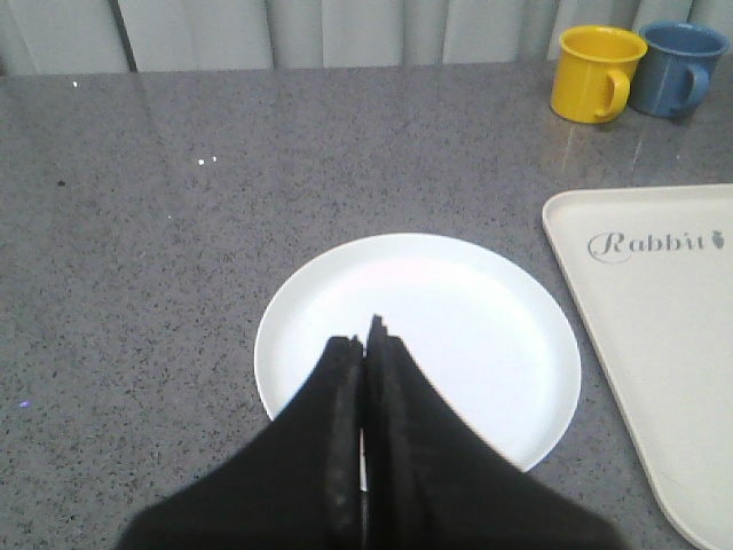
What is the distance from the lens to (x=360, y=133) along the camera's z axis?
541mm

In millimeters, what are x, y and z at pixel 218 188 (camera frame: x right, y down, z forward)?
(-126, -52, 476)

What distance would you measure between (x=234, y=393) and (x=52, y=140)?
35.9cm

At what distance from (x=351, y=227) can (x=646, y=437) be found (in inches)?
9.52

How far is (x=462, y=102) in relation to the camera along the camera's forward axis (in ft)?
1.906

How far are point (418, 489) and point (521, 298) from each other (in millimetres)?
312

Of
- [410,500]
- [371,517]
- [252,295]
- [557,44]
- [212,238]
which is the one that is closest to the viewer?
[410,500]

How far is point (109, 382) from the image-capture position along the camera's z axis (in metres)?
0.335

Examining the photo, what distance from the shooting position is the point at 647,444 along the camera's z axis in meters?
0.296

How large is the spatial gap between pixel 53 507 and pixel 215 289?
0.513 ft

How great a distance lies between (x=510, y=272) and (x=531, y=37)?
0.379 meters

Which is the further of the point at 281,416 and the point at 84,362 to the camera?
the point at 84,362

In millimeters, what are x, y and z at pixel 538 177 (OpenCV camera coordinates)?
(146, -62, 480)

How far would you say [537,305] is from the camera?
356mm

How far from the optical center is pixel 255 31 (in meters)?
0.616

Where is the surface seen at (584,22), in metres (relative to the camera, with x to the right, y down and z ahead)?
(0.237, -0.248, 0.617)

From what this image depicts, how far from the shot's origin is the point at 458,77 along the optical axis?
2.050ft

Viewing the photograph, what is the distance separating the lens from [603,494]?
0.282 metres

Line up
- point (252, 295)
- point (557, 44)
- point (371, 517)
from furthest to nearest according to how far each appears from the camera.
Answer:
point (557, 44) > point (252, 295) > point (371, 517)

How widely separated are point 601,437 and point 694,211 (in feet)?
0.732

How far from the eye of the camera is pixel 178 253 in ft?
1.364

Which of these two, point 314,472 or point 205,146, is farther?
point 205,146

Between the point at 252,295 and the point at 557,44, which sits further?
the point at 557,44
